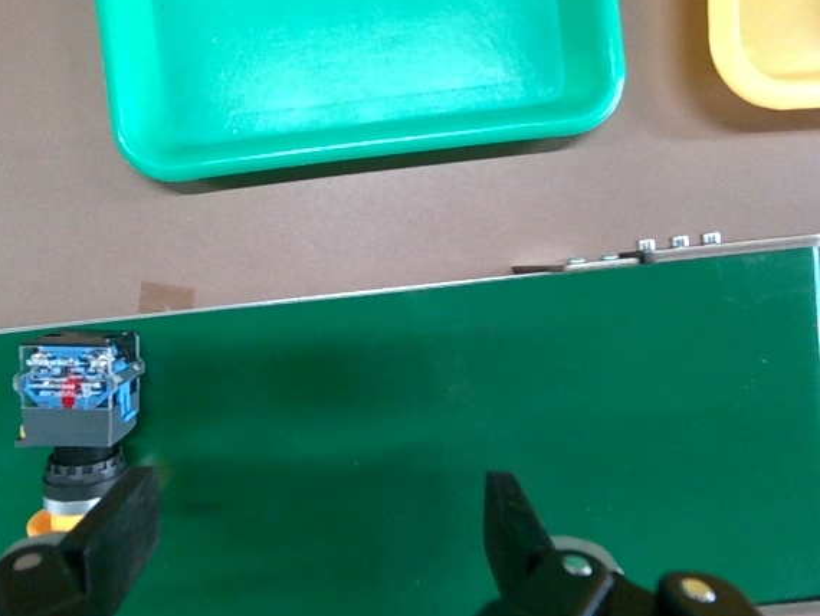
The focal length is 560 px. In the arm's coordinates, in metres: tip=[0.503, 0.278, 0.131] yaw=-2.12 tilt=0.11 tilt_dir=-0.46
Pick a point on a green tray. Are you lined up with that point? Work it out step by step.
Green tray: pixel (262, 51)
Where the gripper would land: (337, 425)
Gap right in the image ≈ -0.041 m
Gap up in the image ≈ 0.182 m
Image right, in the arm's axes = (cos(yaw), sin(yaw)) = (cos(-2.12), sin(-2.12)) = (-0.522, -0.853)
Image up, in the arm's axes = (-sin(yaw), cos(yaw)) = (0.853, -0.522)
Move = gap right * image right + gap up * image up = -0.041 * (-0.522, -0.853) + 0.182 * (0.853, -0.522) = (0.177, -0.060) m
Target = tip + move = (0.503, 0.278) + (0.177, -0.060) = (0.680, 0.218) m
Distance to move = sqrt(0.177^2 + (-0.060)^2) = 0.187 m
Lined up (within 0.02 m)? 0.187 >= 0.02, so no
